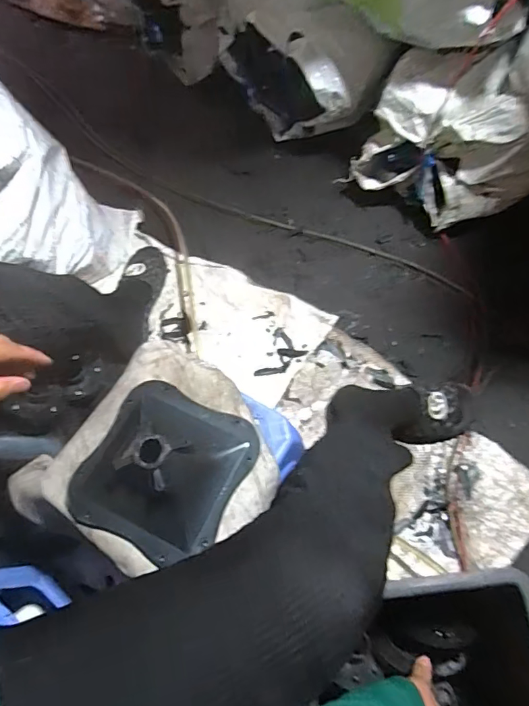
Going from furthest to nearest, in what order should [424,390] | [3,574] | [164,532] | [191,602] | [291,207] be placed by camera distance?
1. [291,207]
2. [424,390]
3. [3,574]
4. [164,532]
5. [191,602]

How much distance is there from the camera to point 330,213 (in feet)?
3.545

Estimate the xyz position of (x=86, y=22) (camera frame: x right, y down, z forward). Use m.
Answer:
(-0.589, -1.093, 1.572)

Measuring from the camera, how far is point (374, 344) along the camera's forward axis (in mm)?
928

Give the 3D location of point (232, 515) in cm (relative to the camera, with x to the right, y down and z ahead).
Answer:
(-3.6, 18.3, 52.7)

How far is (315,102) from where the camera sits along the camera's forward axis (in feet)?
3.413

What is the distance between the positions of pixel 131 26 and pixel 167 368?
1392 mm

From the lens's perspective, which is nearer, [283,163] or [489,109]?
[489,109]

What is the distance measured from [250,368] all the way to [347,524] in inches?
19.55

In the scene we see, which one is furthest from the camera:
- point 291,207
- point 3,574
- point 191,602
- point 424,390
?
point 291,207

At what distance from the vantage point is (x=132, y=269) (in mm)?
959

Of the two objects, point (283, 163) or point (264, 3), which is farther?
point (283, 163)

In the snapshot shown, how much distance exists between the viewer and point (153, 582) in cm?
42.5

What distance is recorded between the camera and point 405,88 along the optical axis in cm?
90.8

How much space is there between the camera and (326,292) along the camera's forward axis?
38.50 inches

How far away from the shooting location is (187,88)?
133.4cm

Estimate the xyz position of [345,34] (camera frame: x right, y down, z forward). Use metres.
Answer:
(0.160, -0.624, 0.931)

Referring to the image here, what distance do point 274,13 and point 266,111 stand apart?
0.199 m

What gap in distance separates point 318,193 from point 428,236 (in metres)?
0.273

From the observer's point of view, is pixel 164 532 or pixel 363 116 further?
pixel 363 116

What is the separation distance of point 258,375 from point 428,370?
1.077ft

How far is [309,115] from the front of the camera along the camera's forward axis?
3.529 ft

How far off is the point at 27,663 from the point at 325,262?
84.6 cm
